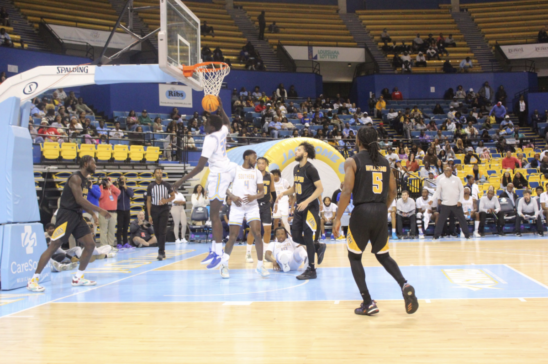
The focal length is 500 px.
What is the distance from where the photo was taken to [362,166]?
16.4ft

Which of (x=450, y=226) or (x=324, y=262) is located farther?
(x=450, y=226)

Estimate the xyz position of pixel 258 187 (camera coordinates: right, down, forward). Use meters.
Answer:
(-0.24, 0.08, 7.91)

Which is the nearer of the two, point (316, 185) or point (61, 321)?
point (61, 321)

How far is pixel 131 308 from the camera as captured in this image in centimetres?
550

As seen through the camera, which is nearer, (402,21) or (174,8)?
(174,8)

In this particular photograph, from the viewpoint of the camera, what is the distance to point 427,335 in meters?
4.13

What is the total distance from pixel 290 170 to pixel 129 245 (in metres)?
5.52

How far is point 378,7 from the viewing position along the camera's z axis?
3331cm

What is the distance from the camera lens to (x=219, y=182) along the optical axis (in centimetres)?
772

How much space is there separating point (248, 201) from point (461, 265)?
12.1 feet

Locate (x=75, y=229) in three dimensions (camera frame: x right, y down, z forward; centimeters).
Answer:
(-283, 67, 711)

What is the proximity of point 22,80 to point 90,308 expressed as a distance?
14.4ft

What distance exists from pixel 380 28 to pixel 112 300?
2889 cm

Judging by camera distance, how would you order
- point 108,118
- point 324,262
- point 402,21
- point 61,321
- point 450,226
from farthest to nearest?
point 402,21, point 108,118, point 450,226, point 324,262, point 61,321

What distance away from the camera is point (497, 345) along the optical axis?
378 centimetres

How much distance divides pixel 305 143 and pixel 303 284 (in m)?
2.00

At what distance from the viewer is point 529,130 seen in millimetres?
24828

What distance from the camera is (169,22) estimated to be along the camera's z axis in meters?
9.12

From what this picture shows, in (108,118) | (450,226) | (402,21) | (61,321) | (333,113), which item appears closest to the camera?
(61,321)

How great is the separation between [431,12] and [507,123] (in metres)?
12.2

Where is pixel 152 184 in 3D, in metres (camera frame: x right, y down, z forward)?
(-2.58, 0.06, 10.55)

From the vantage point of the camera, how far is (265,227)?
28.4ft
